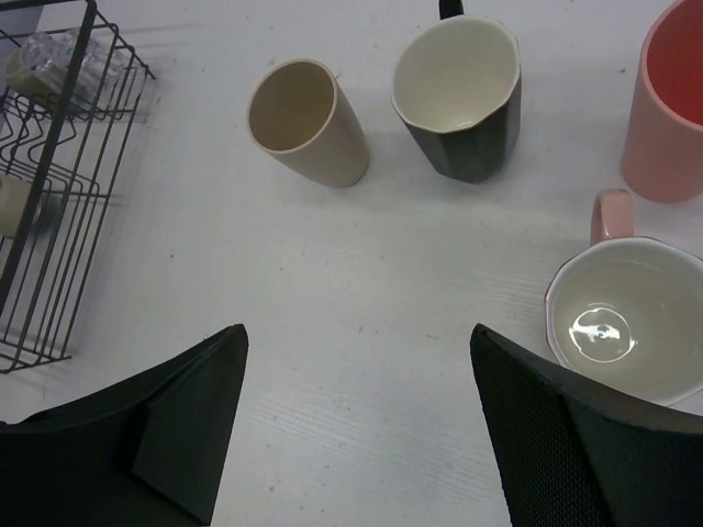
Operator: Checking: how far is the pale pink mug at (625, 318) from my camera right now? Roughly is fine.
Robot: 31 cm
Operator: Which of the point at (438, 205) and the point at (40, 248) is the camera farther from?
Robot: the point at (40, 248)
Operator: which is nearer, the point at (583, 267) or the point at (241, 27)
Robot: the point at (583, 267)
Operator: Which one is closer to the lens, the point at (260, 310) or the point at (495, 181), in this image?
Robot: the point at (495, 181)
Operator: Would you say the point at (146, 135) sits under 30 cm away from the camera?
Robot: no
Operator: Please determine how far apart the point at (241, 27) and the pale pink mug at (625, 318) are. Roughly is fine.
Robot: 50 cm
